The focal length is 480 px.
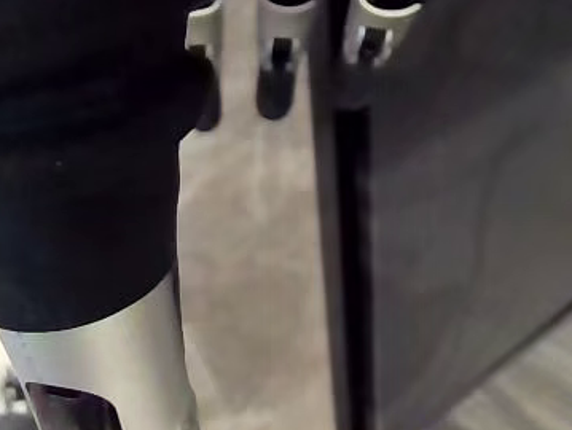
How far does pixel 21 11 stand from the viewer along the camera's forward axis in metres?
0.04

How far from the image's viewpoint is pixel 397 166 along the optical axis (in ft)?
1.04

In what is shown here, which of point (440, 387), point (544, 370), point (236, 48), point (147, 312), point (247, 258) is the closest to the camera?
point (147, 312)

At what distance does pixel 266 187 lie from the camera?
256 mm

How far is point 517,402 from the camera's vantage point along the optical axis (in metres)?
1.07

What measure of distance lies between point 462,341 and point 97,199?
17.54 inches

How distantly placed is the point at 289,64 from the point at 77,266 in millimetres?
111

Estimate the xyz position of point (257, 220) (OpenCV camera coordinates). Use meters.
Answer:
(-0.015, 0.003, 0.260)

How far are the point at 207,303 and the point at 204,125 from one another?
0.10 m

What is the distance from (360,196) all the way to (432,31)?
0.357 ft

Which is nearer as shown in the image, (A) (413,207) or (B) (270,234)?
(B) (270,234)

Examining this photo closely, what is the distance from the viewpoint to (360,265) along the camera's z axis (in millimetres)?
328

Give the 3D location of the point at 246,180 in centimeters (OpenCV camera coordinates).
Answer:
(-2.0, -1.8, 24.6)

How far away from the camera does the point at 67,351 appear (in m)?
0.07

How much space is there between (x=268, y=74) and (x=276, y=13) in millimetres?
30

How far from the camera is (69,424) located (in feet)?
0.23

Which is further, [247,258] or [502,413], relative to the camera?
[502,413]

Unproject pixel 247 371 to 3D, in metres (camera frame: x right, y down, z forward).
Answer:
(-0.023, 0.095, 0.296)

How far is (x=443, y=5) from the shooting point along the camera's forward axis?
0.29 metres

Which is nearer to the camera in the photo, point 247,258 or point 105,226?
point 105,226

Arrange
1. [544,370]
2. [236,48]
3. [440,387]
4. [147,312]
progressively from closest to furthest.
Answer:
[147,312]
[236,48]
[440,387]
[544,370]

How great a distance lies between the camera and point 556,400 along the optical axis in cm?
98.0

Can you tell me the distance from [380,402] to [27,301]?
1.244 ft
